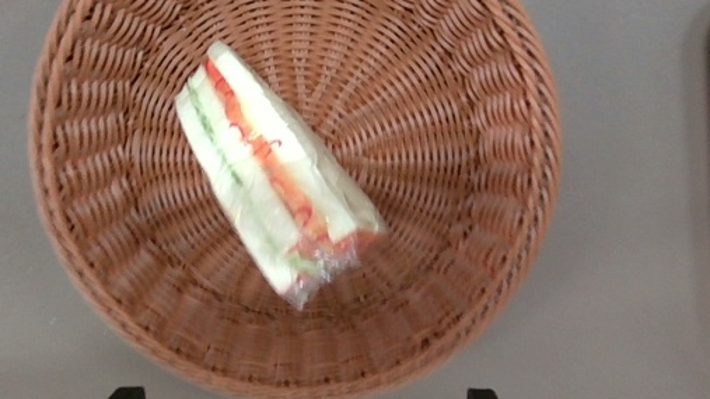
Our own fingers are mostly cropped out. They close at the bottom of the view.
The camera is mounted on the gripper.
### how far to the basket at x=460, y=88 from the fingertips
8.9 in

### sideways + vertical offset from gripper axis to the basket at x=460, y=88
3.1 in right and 4.1 in up

